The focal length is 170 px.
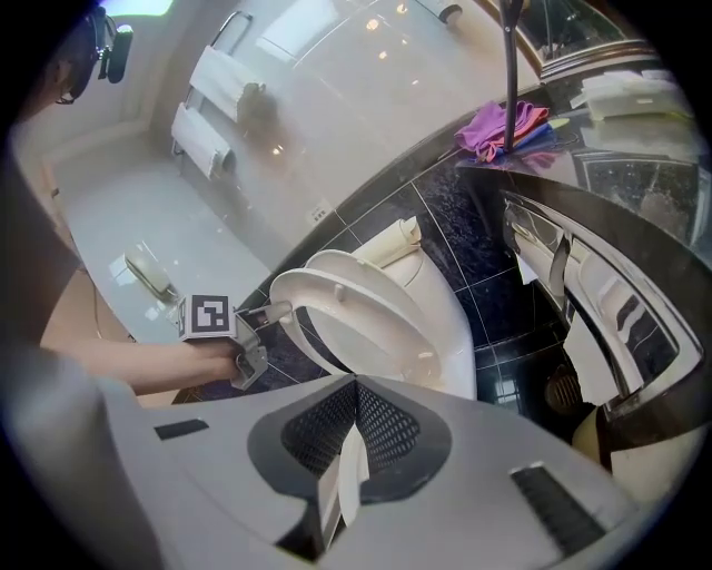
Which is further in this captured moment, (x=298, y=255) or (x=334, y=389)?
(x=298, y=255)

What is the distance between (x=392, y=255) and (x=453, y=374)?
37.3cm

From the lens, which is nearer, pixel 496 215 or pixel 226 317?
pixel 226 317

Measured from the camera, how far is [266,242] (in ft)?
2.112

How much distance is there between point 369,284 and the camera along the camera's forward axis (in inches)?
14.95

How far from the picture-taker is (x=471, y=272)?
50.4 centimetres

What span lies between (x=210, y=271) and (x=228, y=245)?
152mm

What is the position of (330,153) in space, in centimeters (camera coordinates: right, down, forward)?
(-7.1, -37.9, 38.6)

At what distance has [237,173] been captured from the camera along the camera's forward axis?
18.28 inches

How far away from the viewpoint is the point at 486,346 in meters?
0.696

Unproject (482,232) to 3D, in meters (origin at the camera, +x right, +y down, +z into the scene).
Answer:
(0.370, -0.172, 0.415)

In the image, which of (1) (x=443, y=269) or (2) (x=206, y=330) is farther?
(1) (x=443, y=269)

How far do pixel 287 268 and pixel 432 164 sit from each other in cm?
65.8

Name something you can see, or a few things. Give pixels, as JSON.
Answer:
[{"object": "raised seat", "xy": [357, 316]}]

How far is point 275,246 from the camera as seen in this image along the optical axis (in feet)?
2.127

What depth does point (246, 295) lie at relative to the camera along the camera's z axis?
630mm

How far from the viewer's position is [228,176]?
478 millimetres

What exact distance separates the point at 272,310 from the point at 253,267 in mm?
552
